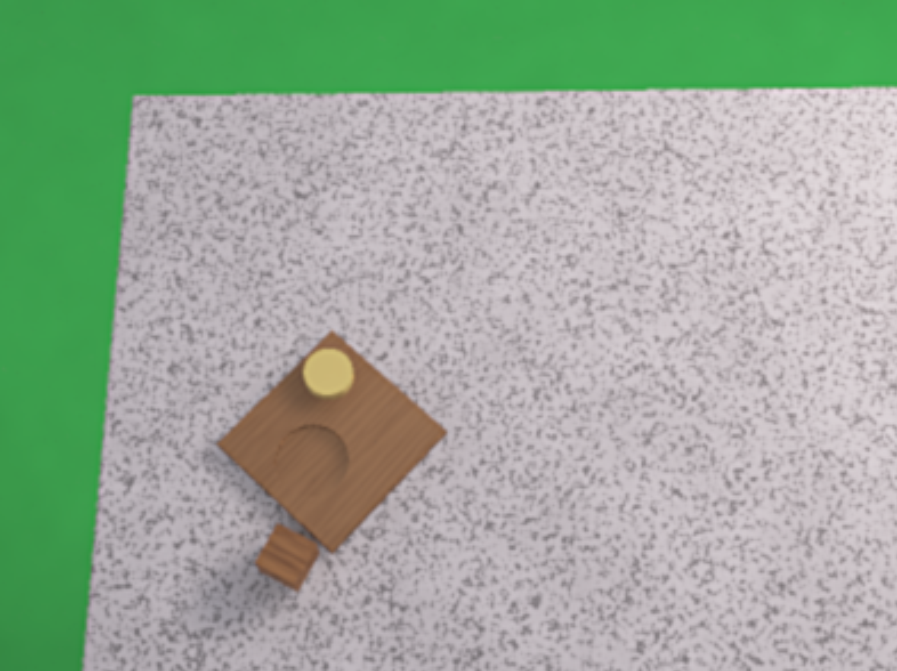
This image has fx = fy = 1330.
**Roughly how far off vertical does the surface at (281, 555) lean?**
90 deg

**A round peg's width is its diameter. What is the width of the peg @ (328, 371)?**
1.3 inches

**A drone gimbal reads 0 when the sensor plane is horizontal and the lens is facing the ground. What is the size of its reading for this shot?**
21 deg

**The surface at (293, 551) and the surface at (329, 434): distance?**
3.5 inches

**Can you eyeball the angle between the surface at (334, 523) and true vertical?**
89 deg

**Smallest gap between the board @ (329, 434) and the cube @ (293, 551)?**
0.2 inches

